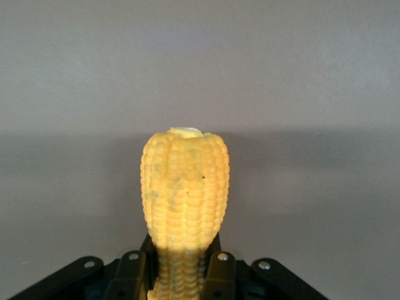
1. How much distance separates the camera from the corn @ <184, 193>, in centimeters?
Somewhere near 11.9cm.
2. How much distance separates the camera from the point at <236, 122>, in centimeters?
Somewhere near 17.3cm.
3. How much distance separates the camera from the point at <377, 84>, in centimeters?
Somewhere near 16.7cm.
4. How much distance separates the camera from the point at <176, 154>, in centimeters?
Somewhere near 11.8cm.
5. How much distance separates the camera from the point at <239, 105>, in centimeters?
Somewhere near 17.1cm.
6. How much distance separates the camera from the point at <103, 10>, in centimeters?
Somewhere near 16.0cm.
